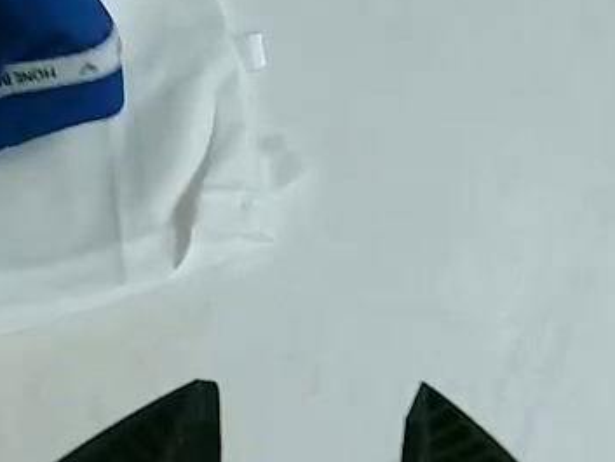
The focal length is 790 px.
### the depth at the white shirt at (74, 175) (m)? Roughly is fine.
0.28 metres

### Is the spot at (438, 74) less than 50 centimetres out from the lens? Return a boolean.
true

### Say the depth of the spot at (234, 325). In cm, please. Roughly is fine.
28 centimetres

